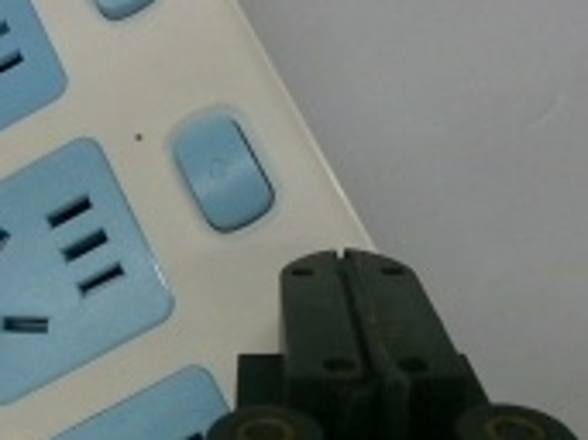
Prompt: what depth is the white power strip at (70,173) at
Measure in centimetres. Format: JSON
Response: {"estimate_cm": 12.2}

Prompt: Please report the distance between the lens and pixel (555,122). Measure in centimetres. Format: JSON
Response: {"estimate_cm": 14.5}

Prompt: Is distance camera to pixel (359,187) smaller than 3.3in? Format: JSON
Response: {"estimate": false}

